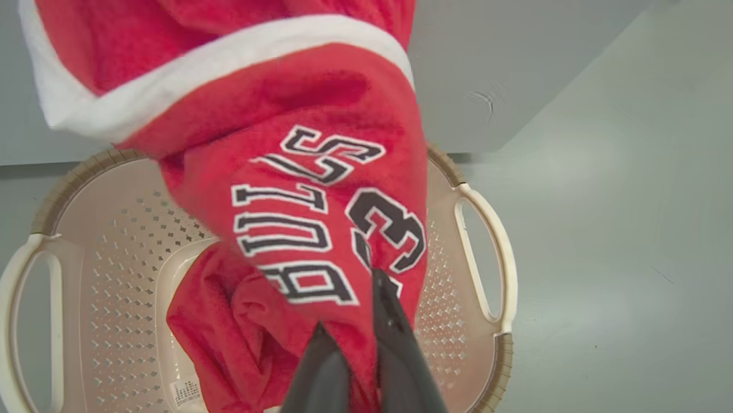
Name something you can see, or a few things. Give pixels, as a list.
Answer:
- basket [482,240]
- jersey [312,226]

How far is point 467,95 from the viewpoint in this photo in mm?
311

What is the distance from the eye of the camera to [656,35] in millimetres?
692

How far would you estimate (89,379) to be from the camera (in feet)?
0.74

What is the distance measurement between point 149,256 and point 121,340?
0.211 feet

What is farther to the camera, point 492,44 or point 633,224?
point 633,224

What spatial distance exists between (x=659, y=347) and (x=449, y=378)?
1.165ft

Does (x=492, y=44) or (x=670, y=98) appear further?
(x=670, y=98)

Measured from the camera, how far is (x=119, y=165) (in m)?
0.23

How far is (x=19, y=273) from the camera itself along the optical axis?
7.55 inches

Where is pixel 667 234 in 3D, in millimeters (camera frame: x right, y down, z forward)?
(430, 40, 495)

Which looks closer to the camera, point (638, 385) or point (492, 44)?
point (492, 44)

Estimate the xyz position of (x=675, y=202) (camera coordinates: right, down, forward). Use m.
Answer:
(0.467, -0.006, 0.524)

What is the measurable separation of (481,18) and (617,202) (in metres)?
0.40

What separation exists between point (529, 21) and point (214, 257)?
0.27 metres

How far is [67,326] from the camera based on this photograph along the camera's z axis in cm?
22.1

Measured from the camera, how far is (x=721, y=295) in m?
0.48

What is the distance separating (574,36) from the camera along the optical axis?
260 mm
